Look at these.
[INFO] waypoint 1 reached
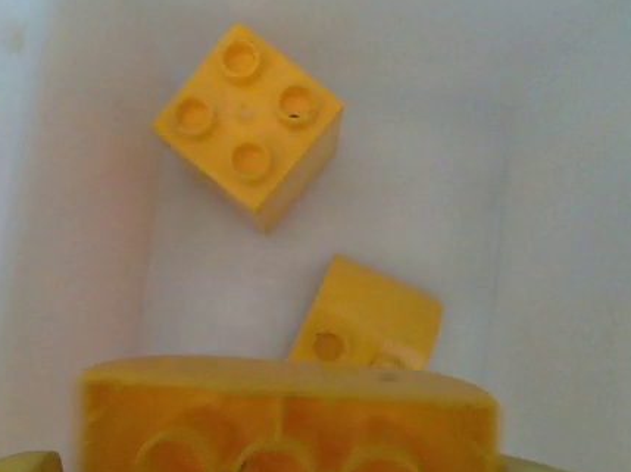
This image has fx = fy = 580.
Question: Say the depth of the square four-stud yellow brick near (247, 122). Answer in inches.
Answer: The square four-stud yellow brick near (247, 122) sits about 5.2 inches away.

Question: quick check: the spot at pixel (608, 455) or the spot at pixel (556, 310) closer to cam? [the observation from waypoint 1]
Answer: Pretty sure it's the spot at pixel (608, 455).

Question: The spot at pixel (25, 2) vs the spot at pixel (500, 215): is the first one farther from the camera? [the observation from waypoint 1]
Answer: no

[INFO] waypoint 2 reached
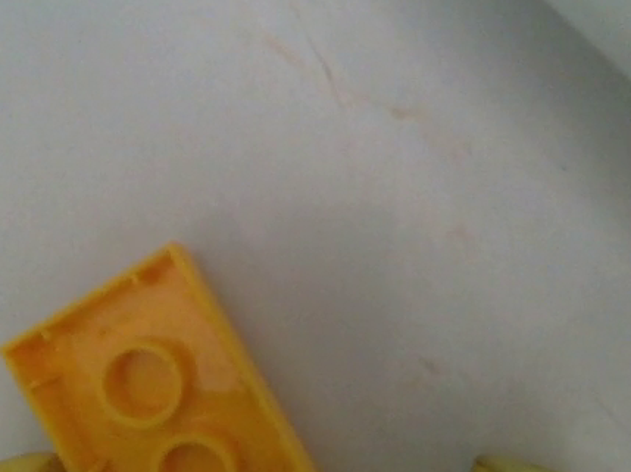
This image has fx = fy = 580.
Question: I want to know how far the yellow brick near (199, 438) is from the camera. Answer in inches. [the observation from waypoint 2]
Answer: Approximately 3.3 inches.

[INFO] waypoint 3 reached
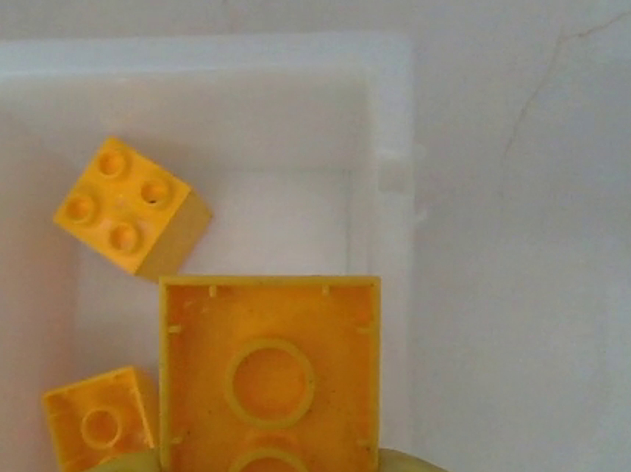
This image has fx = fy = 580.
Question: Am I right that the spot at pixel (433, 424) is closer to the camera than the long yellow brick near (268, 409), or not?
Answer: no

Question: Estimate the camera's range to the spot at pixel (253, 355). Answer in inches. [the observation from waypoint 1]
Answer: Around 6.3 inches.

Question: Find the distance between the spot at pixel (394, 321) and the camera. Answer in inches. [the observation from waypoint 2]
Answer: Roughly 3.8 inches.

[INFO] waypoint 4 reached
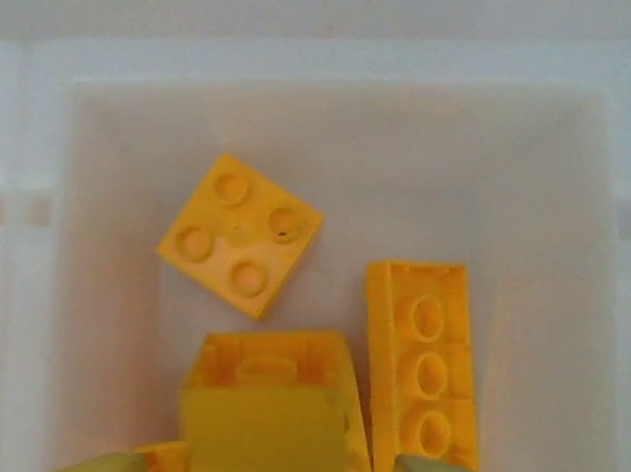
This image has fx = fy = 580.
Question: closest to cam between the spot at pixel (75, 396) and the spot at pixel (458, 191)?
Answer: It's the spot at pixel (75, 396).

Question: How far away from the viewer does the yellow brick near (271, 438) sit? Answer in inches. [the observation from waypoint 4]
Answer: 4.8 inches.

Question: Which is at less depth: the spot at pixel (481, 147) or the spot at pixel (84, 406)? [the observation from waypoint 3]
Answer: The spot at pixel (84, 406) is closest.

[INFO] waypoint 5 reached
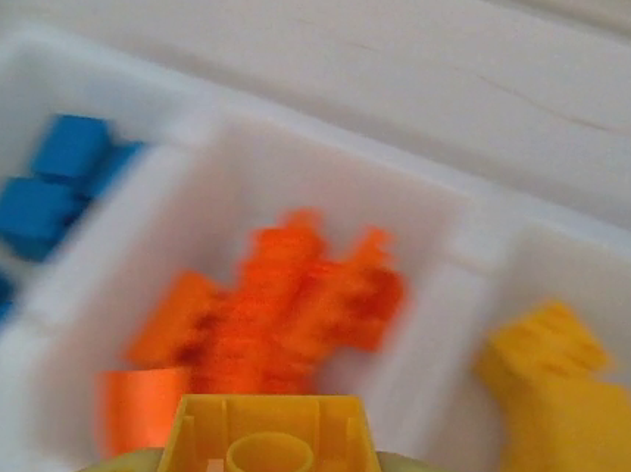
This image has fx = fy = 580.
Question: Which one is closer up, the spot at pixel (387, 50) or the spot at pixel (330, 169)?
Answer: The spot at pixel (330, 169) is nearer the lens.

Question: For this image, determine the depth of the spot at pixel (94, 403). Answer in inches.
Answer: It's roughly 9.0 inches from the lens.

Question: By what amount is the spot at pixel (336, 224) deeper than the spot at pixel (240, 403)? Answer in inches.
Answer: About 6.4 inches further away.

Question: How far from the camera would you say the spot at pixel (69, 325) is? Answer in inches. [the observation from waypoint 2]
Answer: The depth is 3.4 inches.

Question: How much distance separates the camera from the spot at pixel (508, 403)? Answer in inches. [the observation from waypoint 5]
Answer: 9.0 inches or so.

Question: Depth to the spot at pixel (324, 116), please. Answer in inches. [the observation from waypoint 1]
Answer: Looks like 5.2 inches.

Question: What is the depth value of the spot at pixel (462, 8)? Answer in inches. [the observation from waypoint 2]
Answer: Approximately 4.0 inches.

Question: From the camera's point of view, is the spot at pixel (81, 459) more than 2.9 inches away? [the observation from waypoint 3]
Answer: yes

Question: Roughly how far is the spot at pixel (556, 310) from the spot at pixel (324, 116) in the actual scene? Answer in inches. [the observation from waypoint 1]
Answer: The distance is about 2.6 inches.

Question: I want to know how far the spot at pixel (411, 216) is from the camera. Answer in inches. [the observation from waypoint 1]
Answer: Its depth is about 6.5 inches.

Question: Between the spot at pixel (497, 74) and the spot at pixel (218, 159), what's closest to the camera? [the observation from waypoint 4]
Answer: Closer: the spot at pixel (497, 74)

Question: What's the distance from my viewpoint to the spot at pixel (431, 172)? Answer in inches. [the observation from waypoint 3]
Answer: 8.4 inches from the camera.

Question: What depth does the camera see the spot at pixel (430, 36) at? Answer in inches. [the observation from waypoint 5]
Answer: It's about 14.5 inches away.

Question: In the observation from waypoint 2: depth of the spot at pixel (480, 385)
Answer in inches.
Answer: 3.8 inches, roughly.

